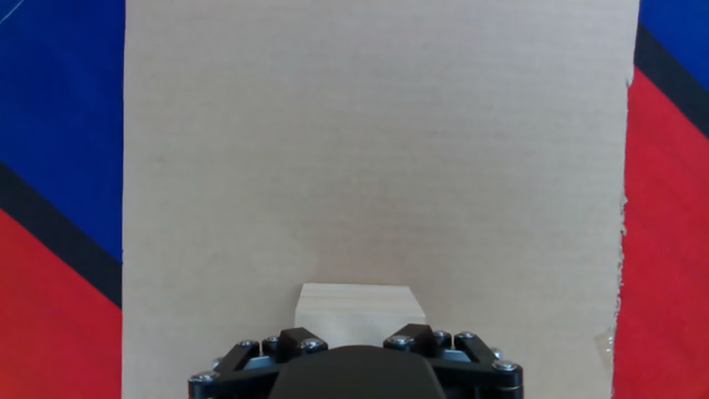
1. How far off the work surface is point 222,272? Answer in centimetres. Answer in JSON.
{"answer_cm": 0.0}
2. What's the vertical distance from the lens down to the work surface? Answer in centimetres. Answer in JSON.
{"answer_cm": 28.9}
